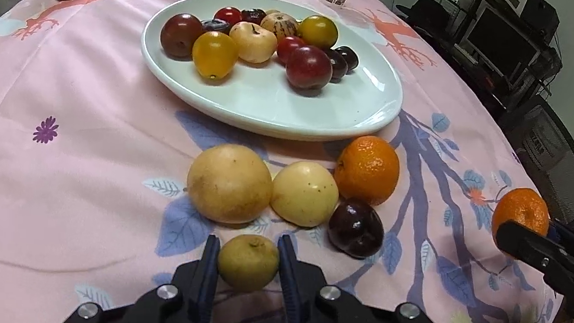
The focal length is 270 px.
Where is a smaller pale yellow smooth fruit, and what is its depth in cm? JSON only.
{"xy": [304, 194], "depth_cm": 13.6}
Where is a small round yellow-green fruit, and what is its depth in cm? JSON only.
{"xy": [248, 262], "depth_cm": 10.3}
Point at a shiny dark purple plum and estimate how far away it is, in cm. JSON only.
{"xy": [356, 228], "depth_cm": 13.3}
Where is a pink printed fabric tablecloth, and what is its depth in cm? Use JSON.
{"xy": [30, 168], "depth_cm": 14.1}
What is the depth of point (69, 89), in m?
0.188
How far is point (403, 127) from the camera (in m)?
0.232
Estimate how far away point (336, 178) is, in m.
0.165
